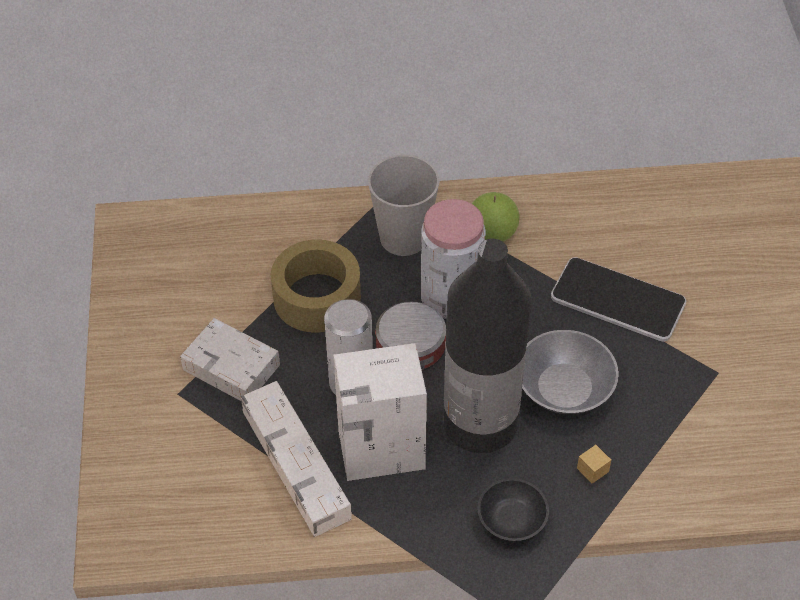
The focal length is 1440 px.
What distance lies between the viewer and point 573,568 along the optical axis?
227.4 centimetres

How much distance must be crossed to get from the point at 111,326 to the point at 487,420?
1.625 feet

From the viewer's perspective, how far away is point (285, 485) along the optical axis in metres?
1.635

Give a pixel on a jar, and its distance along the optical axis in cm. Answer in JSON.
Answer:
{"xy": [448, 248], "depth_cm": 167.9}

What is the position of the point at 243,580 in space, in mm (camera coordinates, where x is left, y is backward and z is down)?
(172, -1585, 308)

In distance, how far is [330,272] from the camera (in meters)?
1.824

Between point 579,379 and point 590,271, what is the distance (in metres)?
0.165

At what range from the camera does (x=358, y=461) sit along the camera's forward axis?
1614 mm

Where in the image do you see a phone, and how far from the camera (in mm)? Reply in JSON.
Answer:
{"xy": [619, 299], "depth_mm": 1794}

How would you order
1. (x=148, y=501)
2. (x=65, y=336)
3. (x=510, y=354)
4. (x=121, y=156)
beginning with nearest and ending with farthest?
(x=510, y=354) → (x=148, y=501) → (x=65, y=336) → (x=121, y=156)

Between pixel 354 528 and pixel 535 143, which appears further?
pixel 535 143

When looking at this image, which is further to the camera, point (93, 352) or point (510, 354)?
point (93, 352)

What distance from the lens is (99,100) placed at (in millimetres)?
2931

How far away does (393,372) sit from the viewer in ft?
5.080

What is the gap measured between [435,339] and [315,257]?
7.75 inches

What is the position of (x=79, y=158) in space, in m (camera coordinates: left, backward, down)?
(0.628, -2.830, -0.277)

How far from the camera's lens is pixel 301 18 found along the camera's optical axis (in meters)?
3.083

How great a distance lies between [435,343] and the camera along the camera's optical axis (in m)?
1.720

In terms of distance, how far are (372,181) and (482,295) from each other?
1.239ft
